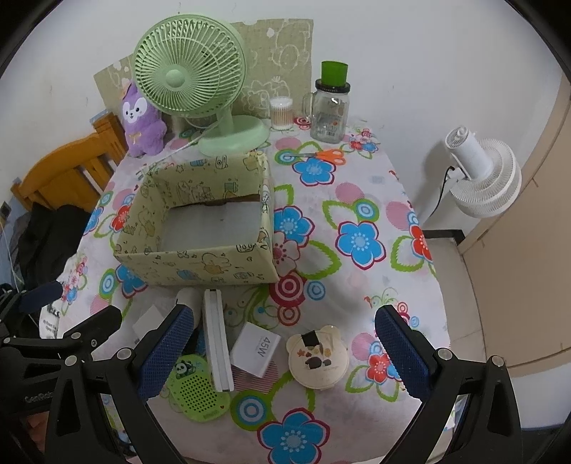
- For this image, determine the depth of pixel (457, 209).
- 35.7 inches
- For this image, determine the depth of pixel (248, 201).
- 14.1 inches
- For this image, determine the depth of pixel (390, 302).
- 10.8 inches
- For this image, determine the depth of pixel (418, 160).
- 25.4 inches
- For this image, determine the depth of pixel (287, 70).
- 16.3 inches
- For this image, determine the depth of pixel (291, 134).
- 18.8 inches
